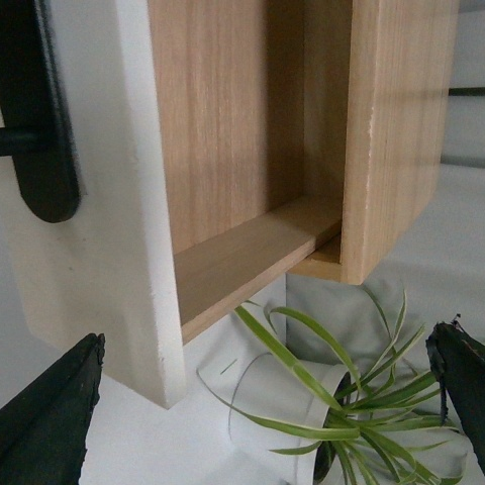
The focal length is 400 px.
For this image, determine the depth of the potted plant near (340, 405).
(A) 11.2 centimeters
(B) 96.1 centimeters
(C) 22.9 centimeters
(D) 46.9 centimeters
D
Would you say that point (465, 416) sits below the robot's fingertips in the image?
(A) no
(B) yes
B
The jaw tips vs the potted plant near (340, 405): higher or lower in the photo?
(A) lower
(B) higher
B
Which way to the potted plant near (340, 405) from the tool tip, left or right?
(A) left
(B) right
B
